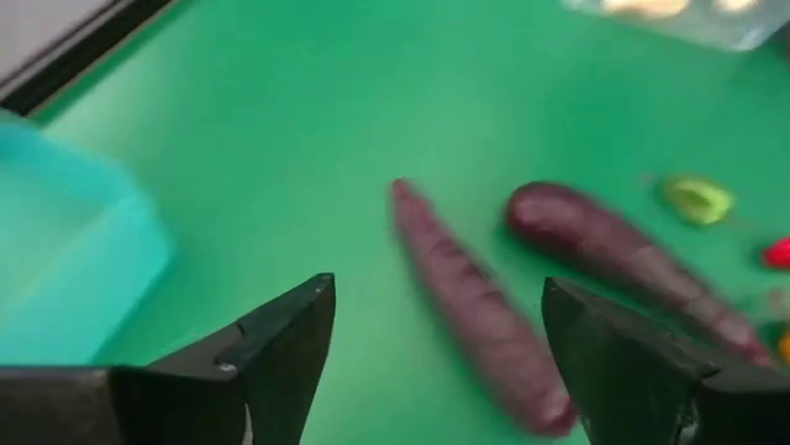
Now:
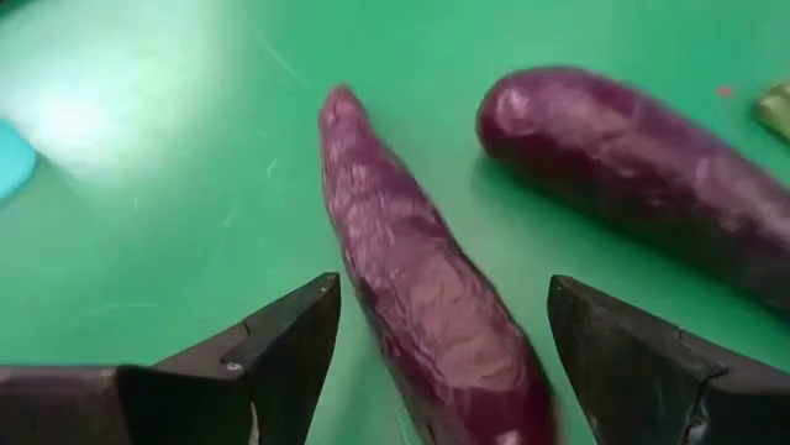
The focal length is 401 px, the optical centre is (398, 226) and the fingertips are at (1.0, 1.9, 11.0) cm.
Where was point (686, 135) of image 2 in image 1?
[635, 236]
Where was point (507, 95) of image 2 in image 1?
[526, 200]
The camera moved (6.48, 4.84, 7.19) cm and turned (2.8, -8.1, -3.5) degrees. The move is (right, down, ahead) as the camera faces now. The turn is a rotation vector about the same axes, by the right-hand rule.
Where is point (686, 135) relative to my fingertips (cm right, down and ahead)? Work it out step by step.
Match in image 1: (635, 236)
Lens distortion: small
Without the rotation = (635, 236) rotated by (-2.8, 8.1, 3.5) degrees = (718, 276)
Disparity in y = 276 - 135 = 141 px
Pixels from centre = 276 - 226 = 50 px
Depth = (focal length * move down - pixels from centre * move ahead) / disparity = (401 * 4.84 - 50 * 7.19) / 141 = (1940.84 - 359.5) / 141 = 1581.34 / 141 = 11.2 cm
Right of the camera: about 8.2 cm
Down from the camera: about -2.6 cm
Offset = (right, down, depth) - fingertips = (8.2, -2.6, 11.2) - (1.0, 1.9, 11.0) = (7.2, -4.5, 0.2) cm
Between the fingers? no
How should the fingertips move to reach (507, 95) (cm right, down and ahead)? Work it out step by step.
Match in image 1: (526, 200)
Lens distortion: small
Without the rotation = (526, 200) rotated by (-2.8, 8.1, 3.5) degrees = (592, 229)
Disparity in y = 229 - 95 = 134 px
Pixels from centre = 229 - 226 = 3 px
Depth = (focal length * move down - pixels from centre * move ahead) / disparity = (401 * 4.84 - 3 * 7.19) / 134 = (1940.84 - 21.57) / 134 = 1919.27 / 134 = 14.3 cm
Right of the camera = (x - centre x) * depth / focal length = (507 - 398) * 14.3 / 401 = 3.9 cm
Down from the camera = (y - centre y) * depth / focal length = (95 - 226) * 14.3 / 401 = -4.7 cm
Offset = (right, down, depth) - fingertips = (3.9, -4.7, 14.3) - (1.0, 1.9, 11.0) = (2.9, -6.6, 3.3) cm
Between the fingers? no
